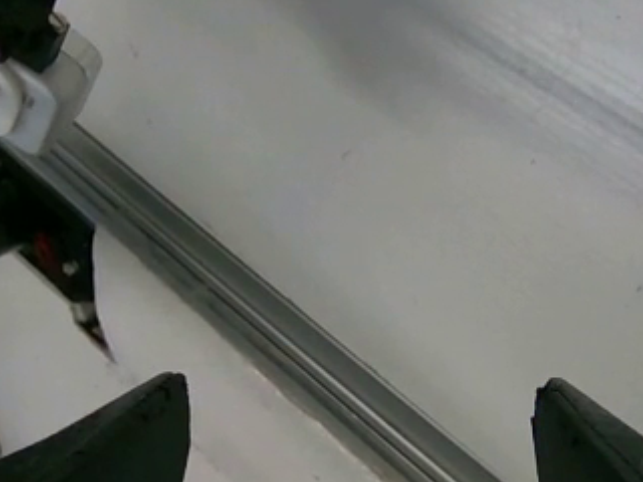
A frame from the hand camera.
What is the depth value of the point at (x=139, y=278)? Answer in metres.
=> Maybe 0.552 metres.
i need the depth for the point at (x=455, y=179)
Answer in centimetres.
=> The depth is 31.8 centimetres.
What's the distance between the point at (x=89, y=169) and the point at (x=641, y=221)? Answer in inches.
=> About 15.9 inches, straight-line.
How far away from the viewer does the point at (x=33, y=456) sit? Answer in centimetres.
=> 10.3 centimetres.
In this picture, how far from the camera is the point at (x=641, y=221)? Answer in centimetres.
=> It's 26.3 centimetres away.
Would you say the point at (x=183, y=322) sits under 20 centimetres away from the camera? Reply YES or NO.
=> NO.
